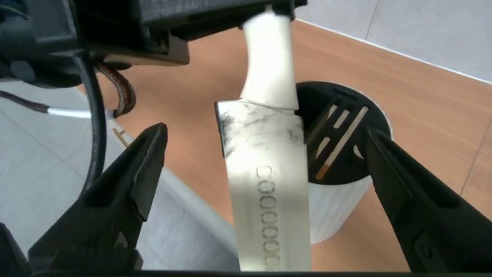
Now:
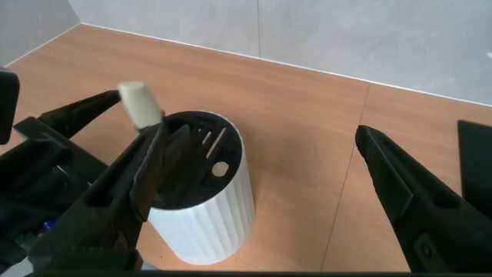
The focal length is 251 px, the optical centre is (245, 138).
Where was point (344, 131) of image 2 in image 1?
[466, 141]
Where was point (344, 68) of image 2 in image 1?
[479, 67]
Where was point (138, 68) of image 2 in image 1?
[234, 35]
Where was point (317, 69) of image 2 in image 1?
[440, 64]
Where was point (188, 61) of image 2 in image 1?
hidden
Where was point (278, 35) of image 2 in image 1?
[403, 18]
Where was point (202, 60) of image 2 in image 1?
[302, 36]
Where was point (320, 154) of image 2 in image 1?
[432, 160]
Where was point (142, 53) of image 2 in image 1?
hidden
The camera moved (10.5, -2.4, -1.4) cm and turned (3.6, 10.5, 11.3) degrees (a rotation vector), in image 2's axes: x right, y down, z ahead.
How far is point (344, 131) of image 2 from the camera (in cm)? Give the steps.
Same point in image 1: (466, 141)
Lens distortion: small
Corrected for the turn = (466, 141) rotated by (-3.6, -10.5, -11.3) degrees = (393, 122)
Parallax in x = 393 − 344 = 49 px
Pixels from centre = 393 − 245 = 148 px
Depth = (focal length × move right − pixels from centre × move ahead) ÷ parallax = (251 × 10.5 − 148 × (-1.4)) ÷ 49 = (2635.5 − (-207.2)) ÷ 49 = 2842.7 ÷ 49 = 58.0 cm
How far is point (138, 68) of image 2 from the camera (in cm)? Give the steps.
Same point in image 1: (234, 35)
Lens distortion: small
Corrected for the turn = (234, 35) rotated by (-3.6, -10.5, -11.3) degrees = (169, 59)
Parallax in x = 169 − 138 = 31 px
Pixels from centre = 169 − 245 = -76 px
Depth = (focal length × move right − pixels from centre × move ahead) ÷ parallax = (251 × 10.5 − (-76) × (-1.4)) ÷ 31 = (2635.5 − 106.4) ÷ 31 = 2529.1 ÷ 31 = 81.6 cm
